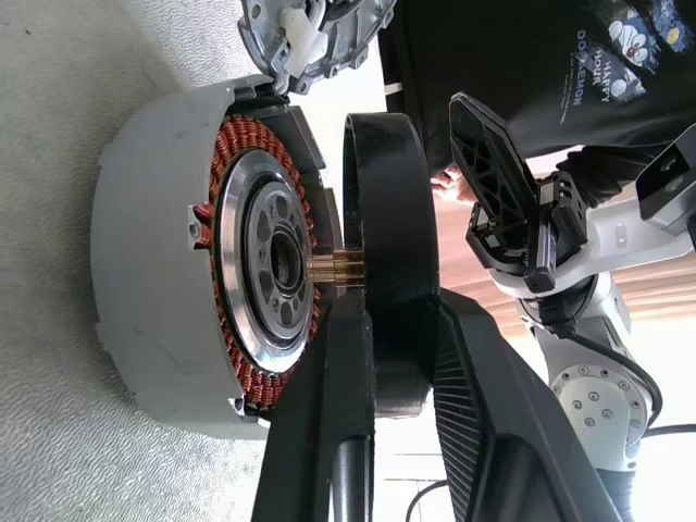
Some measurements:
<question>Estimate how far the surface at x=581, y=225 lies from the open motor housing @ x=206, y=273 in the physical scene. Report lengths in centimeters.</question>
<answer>18.6 centimetres</answer>
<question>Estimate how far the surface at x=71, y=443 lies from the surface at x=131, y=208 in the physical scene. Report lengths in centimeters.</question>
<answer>5.3 centimetres</answer>
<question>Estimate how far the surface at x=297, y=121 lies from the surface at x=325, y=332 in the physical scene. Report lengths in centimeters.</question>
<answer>10.5 centimetres</answer>
